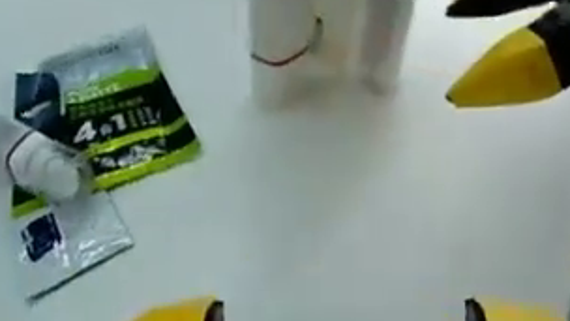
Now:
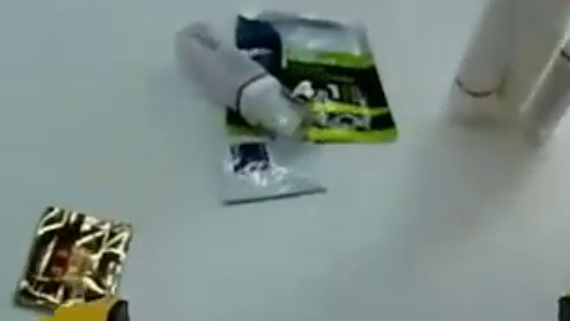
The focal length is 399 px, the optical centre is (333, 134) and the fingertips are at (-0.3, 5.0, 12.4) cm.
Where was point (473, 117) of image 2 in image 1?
[290, 90]
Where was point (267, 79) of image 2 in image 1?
[31, 139]
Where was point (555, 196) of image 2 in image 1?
[422, 143]
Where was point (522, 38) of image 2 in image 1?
out of view
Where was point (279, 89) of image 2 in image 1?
[48, 146]
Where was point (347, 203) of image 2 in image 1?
[165, 248]
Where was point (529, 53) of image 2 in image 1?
out of view
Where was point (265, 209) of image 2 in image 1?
[75, 289]
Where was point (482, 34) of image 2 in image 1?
out of view
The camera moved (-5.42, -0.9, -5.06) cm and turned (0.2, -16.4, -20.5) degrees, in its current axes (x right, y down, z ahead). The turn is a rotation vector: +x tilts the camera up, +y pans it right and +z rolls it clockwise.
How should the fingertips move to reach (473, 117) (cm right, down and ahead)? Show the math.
Match in image 1: (290, 90)
Lens distortion: too large to triangulate
Depth by eye ≈ 29.7 cm
Right of the camera ≈ 10.9 cm
Down from the camera ≈ -1.3 cm
Offset = (right, down, depth) - fingertips = (10.9, -1.3, 29.7) - (-0.3, 5.0, 12.4) = (11.2, -6.3, 17.3) cm
Would the fingertips close on that exact spot? no
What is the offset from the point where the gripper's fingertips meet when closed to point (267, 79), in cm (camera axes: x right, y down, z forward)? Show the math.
Match in image 1: (31, 139)
Lens distortion: too large to triangulate
Depth by eye ≈ 25.4 cm
Right of the camera = (x - centre x) · depth / focal length = (267 - 333) · 25.4 / 399 = -4.2 cm
Down from the camera = (y - centre y) · depth / focal length = (79 - 134) · 25.4 / 399 = -3.5 cm
Offset = (right, down, depth) - fingertips = (-4.2, -3.5, 25.4) - (-0.3, 5.0, 12.4) = (-3.9, -8.5, 13.0) cm
Would the fingertips close on that exact spot? no
